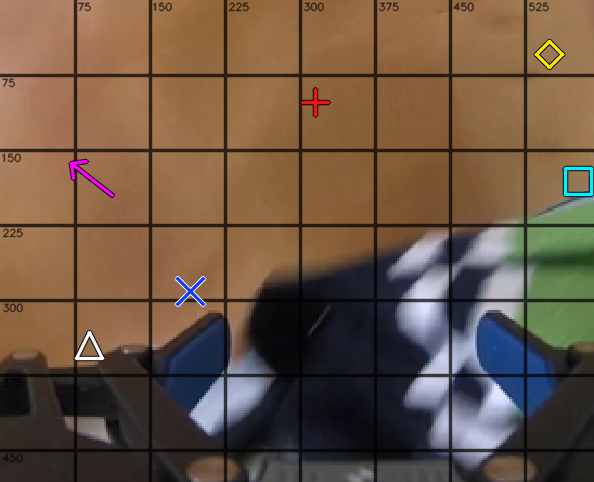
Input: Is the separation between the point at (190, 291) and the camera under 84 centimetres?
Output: Yes.
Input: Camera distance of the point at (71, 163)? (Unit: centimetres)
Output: 38.4 centimetres.
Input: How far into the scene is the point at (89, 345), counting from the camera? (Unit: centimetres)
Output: 45.7 centimetres.
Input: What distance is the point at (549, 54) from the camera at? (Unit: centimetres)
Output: 39.8 centimetres.
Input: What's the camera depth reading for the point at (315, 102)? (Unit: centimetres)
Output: 40.1 centimetres.
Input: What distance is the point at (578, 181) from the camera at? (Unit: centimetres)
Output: 44.0 centimetres.
